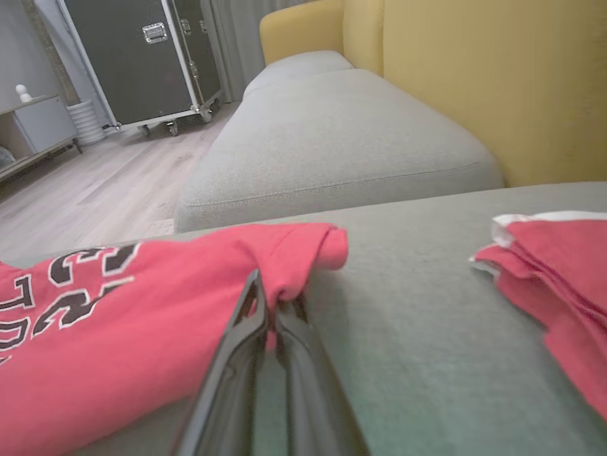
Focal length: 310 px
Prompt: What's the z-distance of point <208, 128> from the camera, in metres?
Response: Approximately 2.441 m

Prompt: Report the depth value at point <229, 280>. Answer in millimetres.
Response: Approximately 168 mm

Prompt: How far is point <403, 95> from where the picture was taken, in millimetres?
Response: Approximately 826 mm

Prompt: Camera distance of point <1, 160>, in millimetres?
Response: Approximately 1964 mm

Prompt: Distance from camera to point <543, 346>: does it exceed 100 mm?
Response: Yes

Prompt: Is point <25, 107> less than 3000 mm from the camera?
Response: Yes

